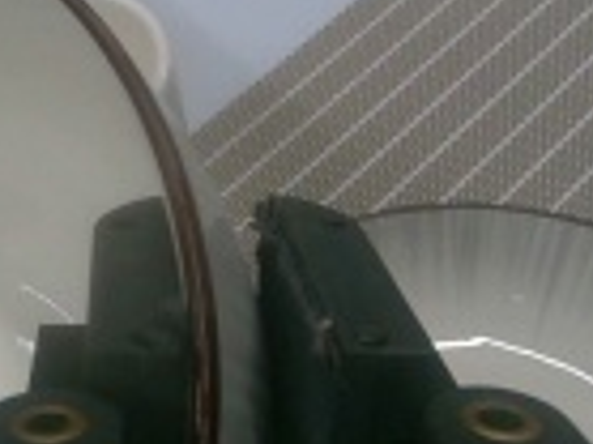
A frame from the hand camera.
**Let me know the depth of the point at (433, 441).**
About 6.9 centimetres

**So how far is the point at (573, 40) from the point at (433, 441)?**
About 28.5 centimetres

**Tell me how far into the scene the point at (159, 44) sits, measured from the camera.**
About 24.2 centimetres

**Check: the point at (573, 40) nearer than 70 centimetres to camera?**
Yes

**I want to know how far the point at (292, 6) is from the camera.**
About 34.1 centimetres

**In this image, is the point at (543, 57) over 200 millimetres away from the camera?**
Yes

